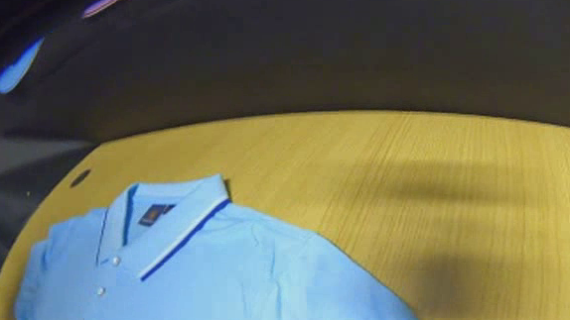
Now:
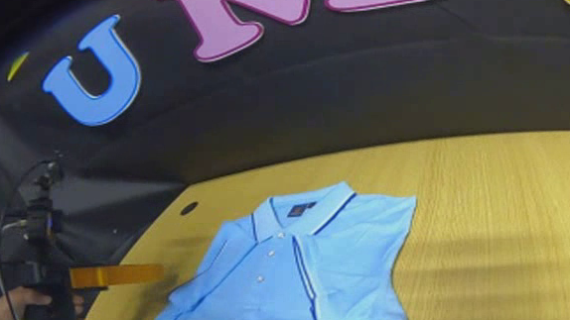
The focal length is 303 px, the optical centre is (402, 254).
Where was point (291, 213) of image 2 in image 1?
[144, 218]
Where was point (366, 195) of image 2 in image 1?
[242, 208]
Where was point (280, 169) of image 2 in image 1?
[185, 131]
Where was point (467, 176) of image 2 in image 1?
[435, 192]
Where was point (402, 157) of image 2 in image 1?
[337, 129]
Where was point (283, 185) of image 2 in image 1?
[172, 159]
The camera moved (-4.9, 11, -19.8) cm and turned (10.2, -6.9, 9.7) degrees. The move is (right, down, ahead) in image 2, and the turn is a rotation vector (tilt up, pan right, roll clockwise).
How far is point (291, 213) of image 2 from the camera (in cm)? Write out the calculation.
In image 1: (144, 218)
Lens distortion: too large to triangulate
Depth ≈ 43.3 cm
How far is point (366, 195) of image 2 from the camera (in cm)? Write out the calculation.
In image 1: (242, 208)
Lens distortion: too large to triangulate
Depth ≈ 42.9 cm
